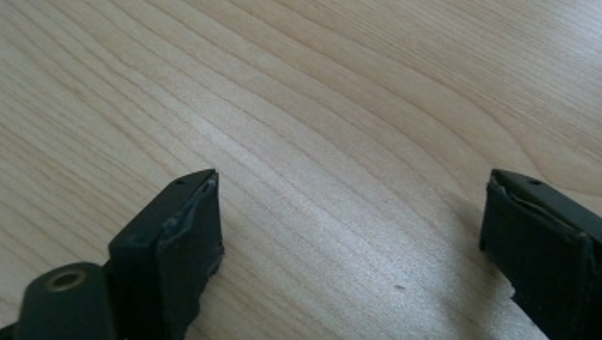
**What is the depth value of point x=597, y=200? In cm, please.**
10.6 centimeters

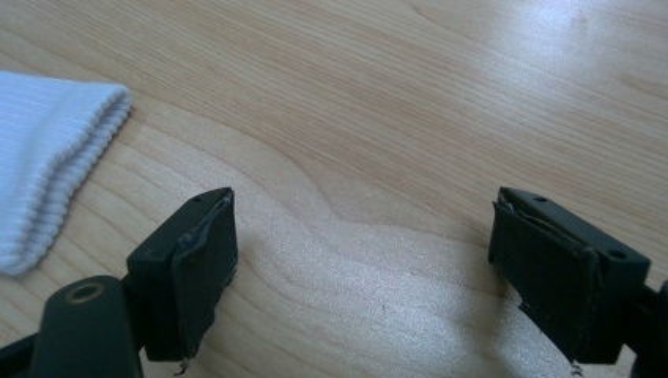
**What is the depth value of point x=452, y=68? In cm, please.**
14.1 centimeters

